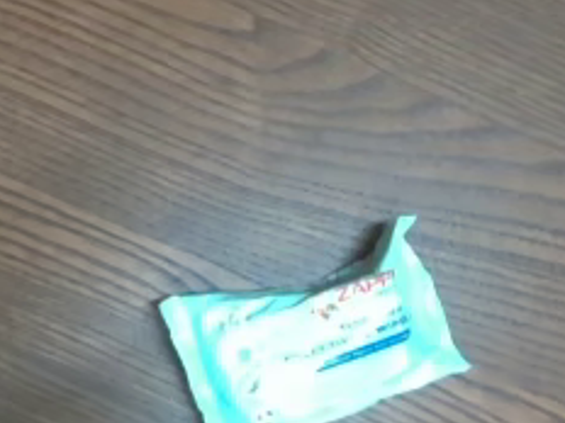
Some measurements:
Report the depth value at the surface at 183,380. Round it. 14 in
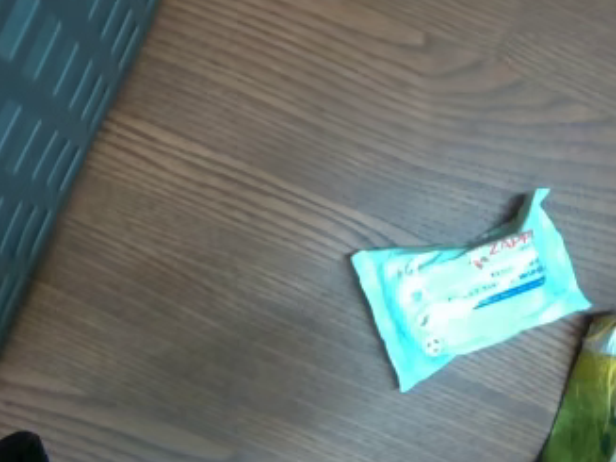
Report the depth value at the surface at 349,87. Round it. 15 in
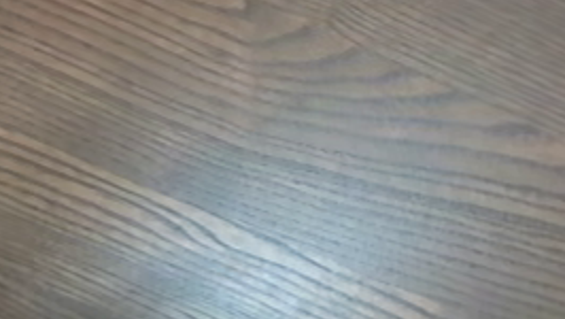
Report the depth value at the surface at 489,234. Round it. 16 in
